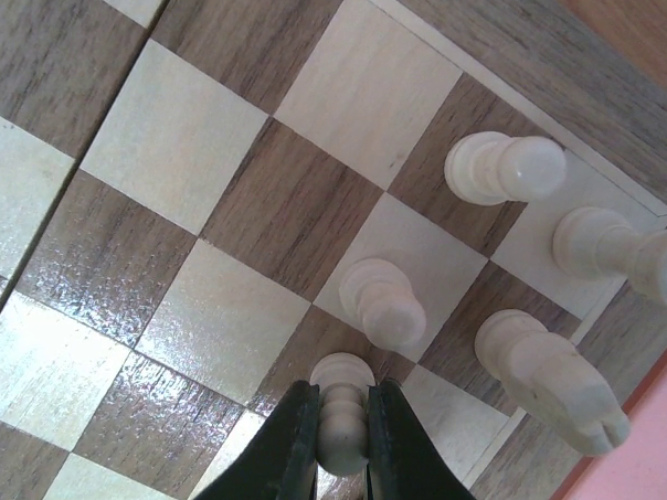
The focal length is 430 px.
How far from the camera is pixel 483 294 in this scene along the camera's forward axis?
0.102 meters

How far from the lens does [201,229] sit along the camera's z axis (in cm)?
9.5

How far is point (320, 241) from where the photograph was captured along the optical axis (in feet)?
0.320

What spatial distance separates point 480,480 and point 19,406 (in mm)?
115

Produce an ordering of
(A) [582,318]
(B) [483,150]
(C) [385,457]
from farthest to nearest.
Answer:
(A) [582,318]
(B) [483,150]
(C) [385,457]

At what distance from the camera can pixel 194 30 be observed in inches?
3.44

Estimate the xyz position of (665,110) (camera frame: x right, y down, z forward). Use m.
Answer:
(0.076, -0.032, 0.097)

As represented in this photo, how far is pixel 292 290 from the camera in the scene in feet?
0.326

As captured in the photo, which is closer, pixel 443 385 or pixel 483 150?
pixel 483 150

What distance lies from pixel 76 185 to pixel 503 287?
0.098 meters

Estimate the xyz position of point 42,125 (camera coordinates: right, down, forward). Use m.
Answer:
(-0.060, -0.026, 0.089)

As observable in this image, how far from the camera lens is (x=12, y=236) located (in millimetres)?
93

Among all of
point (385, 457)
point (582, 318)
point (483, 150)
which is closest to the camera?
point (385, 457)

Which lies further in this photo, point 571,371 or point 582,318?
point 582,318

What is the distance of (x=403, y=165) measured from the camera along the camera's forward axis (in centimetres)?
9.5

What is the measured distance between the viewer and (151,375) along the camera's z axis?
3.97 inches

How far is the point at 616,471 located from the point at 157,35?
0.182 meters

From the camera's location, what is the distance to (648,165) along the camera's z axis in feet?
0.325

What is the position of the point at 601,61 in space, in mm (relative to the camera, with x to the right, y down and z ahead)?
(59, -42, 94)

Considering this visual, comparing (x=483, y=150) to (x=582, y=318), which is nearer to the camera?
(x=483, y=150)

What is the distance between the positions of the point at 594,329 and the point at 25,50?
14.1 centimetres

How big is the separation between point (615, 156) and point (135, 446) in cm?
13.3

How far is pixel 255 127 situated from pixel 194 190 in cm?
1.9
